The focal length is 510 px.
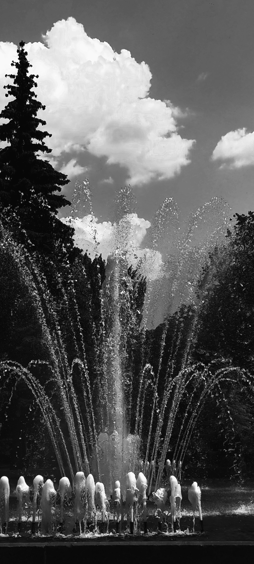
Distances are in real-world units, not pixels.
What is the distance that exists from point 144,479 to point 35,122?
22.8 metres

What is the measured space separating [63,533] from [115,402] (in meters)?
10.8

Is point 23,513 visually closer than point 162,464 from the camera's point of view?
Yes

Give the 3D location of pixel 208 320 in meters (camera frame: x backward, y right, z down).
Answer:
(-26.30, 4.21, 1.99)

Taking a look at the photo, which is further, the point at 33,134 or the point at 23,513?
the point at 33,134

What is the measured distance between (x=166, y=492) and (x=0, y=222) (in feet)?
56.1

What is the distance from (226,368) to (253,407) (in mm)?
4078

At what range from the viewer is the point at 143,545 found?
6461 mm

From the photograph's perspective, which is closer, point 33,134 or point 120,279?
point 120,279

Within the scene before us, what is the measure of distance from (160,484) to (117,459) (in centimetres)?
279

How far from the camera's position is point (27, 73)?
2772 cm

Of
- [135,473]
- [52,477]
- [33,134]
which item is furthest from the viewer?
[33,134]

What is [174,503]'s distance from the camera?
8618 millimetres

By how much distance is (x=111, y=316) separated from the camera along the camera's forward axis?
2248cm

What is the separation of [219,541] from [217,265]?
80.4ft

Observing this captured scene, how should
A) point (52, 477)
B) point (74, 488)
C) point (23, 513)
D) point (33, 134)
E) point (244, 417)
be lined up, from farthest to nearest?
1. point (33, 134)
2. point (244, 417)
3. point (52, 477)
4. point (23, 513)
5. point (74, 488)

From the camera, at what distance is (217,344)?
24767 mm

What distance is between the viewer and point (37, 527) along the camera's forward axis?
29.1 ft

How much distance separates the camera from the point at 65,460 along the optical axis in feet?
79.3

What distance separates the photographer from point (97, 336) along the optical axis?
81.8 feet

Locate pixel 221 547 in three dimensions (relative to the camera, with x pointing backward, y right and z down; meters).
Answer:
(-6.42, 1.20, 3.36)

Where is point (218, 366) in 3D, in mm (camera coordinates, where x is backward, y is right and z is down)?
(-23251, 4182, 3879)

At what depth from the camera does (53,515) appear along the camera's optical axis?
28.6 feet
